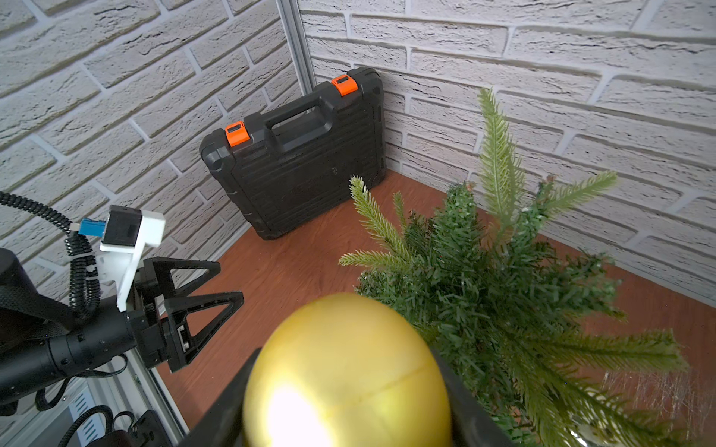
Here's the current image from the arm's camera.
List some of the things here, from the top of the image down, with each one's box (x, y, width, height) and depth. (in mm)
- black plastic tool case: [200, 67, 186, 172]; 528 mm
- green artificial Christmas tree: [340, 91, 346, 356]; 172 mm

